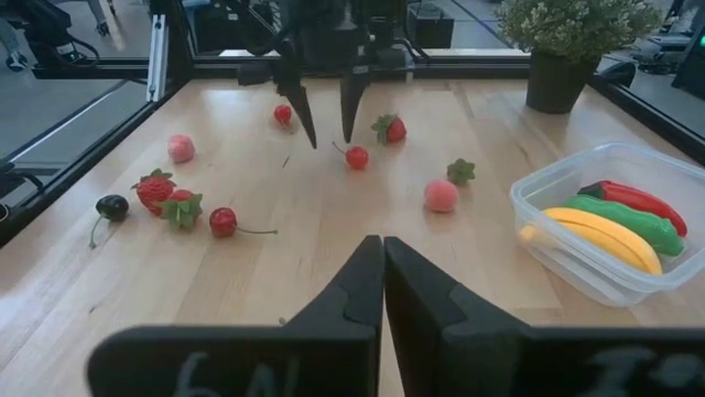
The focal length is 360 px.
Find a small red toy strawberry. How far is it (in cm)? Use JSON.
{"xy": [155, 186], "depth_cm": 34.6}
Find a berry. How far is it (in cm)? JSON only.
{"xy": [356, 154], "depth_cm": 40.3}
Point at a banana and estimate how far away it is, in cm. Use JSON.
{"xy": [603, 232], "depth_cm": 27.3}
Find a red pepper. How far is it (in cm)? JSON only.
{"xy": [608, 191], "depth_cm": 32.0}
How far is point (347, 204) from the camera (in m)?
0.360
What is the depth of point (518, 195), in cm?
28.3
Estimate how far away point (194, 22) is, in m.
0.654
